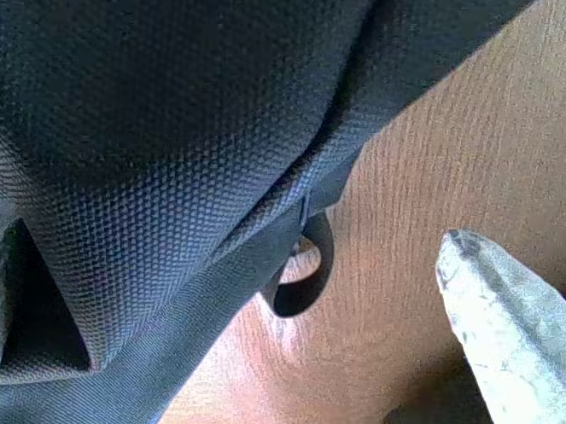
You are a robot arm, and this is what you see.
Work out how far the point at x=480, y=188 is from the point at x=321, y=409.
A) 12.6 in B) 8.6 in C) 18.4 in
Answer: A
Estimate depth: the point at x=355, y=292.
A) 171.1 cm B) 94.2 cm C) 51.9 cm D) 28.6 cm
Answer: C
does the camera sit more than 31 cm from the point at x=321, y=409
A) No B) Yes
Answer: B
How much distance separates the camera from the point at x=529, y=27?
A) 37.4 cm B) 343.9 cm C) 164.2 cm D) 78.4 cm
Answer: A
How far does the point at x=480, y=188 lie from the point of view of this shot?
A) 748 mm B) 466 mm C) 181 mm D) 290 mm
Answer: B
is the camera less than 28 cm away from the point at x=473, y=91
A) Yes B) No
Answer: B
